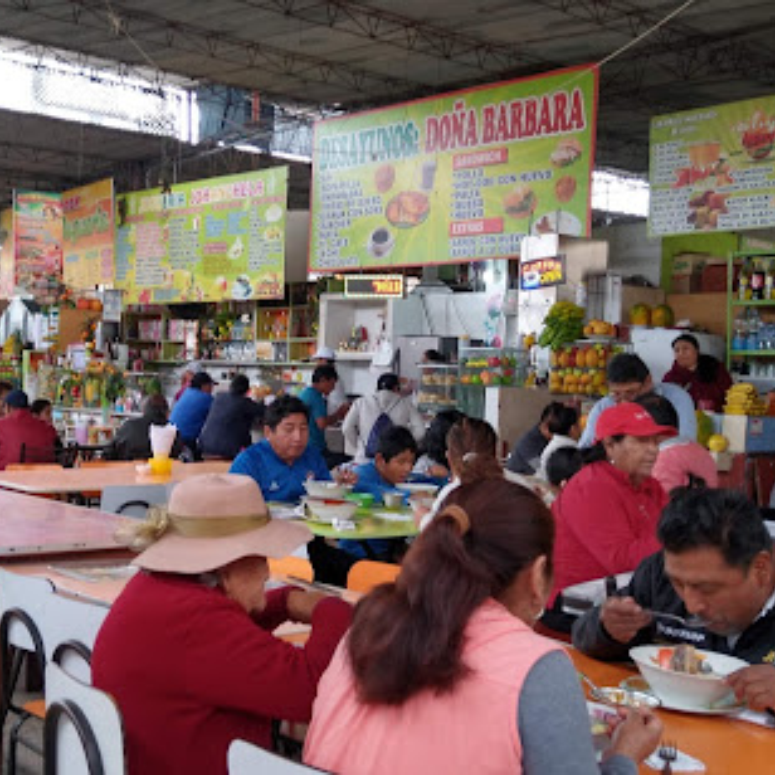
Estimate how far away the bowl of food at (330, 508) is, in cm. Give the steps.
Edge pixels: (303, 503), (358, 507)
Real size ~ 25.4 cm
Apparent size = sqrt((358 - 303)**2 + (507 - 503)**2) = 55 px
Focal length ~ 1220 px
Distance from the camera = focal length * real size / apparent size = 1220 * 25.4 / 55 = 563.4 cm
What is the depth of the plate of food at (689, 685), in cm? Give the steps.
Edge pixels: (631, 649), (739, 670)
Real size ~ 22.6 cm
Apparent size = sqrt((739 - 631)**2 + (670 - 649)**2) = 110 px
Distance from the camera = focal length * real size / apparent size = 1220 * 22.6 / 110 = 250.7 cm
